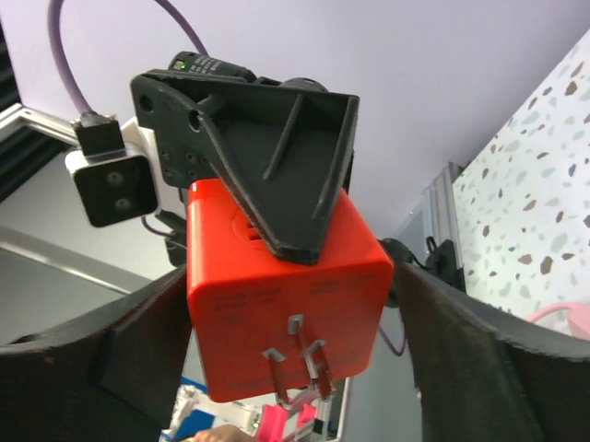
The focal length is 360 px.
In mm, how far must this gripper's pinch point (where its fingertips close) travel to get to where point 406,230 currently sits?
712

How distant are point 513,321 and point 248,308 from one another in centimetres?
6.6

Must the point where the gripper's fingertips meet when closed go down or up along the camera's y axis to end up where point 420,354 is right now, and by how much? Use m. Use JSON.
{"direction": "down", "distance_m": 0.024}

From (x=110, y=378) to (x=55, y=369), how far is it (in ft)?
0.063

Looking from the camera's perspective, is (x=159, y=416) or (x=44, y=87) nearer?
(x=159, y=416)

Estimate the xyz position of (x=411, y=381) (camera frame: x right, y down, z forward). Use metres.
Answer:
(0.170, 0.242, 0.561)

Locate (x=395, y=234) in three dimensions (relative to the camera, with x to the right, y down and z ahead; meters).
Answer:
(0.223, 0.019, 0.874)

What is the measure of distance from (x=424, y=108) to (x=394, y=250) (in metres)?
0.298

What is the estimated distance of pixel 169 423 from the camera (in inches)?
4.47

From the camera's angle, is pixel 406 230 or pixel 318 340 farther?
pixel 406 230

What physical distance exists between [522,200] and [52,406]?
1.760 ft

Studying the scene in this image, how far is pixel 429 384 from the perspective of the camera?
11.1cm

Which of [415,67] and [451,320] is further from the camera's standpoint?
[415,67]

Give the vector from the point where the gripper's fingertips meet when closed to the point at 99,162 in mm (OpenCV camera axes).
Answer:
(-109, -53, 47)

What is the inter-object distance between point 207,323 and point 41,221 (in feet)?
12.361

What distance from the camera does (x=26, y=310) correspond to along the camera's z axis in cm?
268.0

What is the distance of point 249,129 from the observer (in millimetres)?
151

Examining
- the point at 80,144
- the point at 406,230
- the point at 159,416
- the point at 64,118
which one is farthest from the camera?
the point at 64,118

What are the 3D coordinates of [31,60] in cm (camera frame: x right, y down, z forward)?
(-59.7, -36.7, 79.0)

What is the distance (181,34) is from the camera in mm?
646

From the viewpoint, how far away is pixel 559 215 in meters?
0.407

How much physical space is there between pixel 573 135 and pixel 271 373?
486mm

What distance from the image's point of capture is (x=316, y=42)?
2.000 ft

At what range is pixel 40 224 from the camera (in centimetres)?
311.1

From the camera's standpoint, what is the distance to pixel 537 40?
1.767 ft

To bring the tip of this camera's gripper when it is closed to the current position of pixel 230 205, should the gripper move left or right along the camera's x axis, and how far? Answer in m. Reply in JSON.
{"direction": "left", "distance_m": 0.023}

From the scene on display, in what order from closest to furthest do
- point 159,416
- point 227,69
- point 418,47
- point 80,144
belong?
point 159,416 → point 80,144 → point 227,69 → point 418,47
